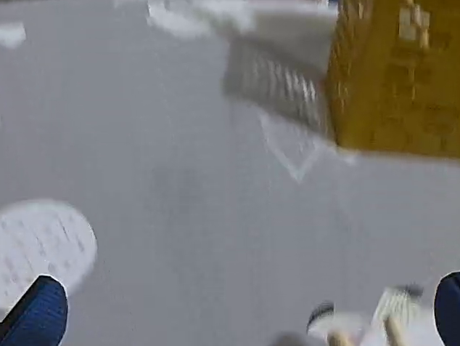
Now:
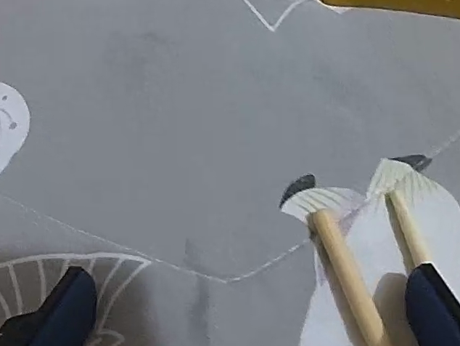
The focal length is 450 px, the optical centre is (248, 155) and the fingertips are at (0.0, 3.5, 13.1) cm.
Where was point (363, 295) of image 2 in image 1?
out of view
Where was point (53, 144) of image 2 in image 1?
[119, 267]
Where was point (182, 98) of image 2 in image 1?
[225, 235]
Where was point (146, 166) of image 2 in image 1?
[199, 291]
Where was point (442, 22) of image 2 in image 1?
[436, 165]
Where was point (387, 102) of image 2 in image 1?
[389, 241]
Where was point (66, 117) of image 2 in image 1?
[124, 243]
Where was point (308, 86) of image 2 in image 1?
[327, 227]
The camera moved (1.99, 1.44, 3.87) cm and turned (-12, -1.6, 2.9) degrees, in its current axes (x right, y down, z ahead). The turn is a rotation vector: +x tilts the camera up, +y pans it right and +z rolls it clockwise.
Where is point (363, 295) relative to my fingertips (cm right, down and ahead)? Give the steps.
Match in image 1: out of view, so can't triangulate
Estimated depth ≈ 11.6 cm
Right of the camera ≈ 3.1 cm
Down from the camera ≈ 3.8 cm
From the fingertips = (right, down, depth) - fingertips = (3.1, 3.8, 11.6) - (0.0, 3.5, 13.1) = (3.1, 0.3, -1.5) cm
Would closing now pinch that exact spot? maybe
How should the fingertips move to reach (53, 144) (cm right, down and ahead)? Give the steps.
Match in image 1: (119, 267)
Lens distortion: too large to triangulate
Estimated depth ≈ 14.3 cm
Right of the camera ≈ -6.6 cm
Down from the camera ≈ -0.4 cm
From the fingertips = (right, down, depth) - fingertips = (-6.6, -0.4, 14.3) - (0.0, 3.5, 13.1) = (-6.6, -3.9, 1.2) cm
Would closing now pinch that exact spot? no
